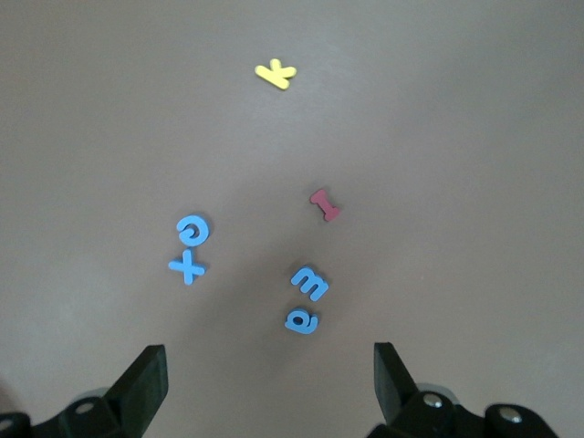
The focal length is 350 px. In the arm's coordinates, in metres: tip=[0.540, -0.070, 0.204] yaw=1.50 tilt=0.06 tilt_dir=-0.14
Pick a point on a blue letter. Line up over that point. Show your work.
Blue letter: pixel (315, 282)
Spot straight below the gripper: (282, 242)
Error right in the image ~ 0.034 m
Error up in the image ~ -0.043 m
Image right, in the arm's axes = (cos(yaw), sin(yaw)) = (cos(1.50), sin(1.50)) = (0.071, 0.997)
Image up, in the arm's axes = (-sin(yaw), cos(yaw)) = (-0.997, 0.071)
Move = error right * image right + error up * image up = 0.034 * (0.071, 0.997) + (-0.043) * (-0.997, 0.071) = (0.045, 0.031) m
Goal = tip + move = (0.540, -0.070) + (0.045, 0.031) = (0.585, -0.039) m
Length of the move = sqrt(0.045**2 + 0.031**2) = 0.055 m
Lined up to begin with (within 0.02 m)? 0.055 >= 0.02, so no
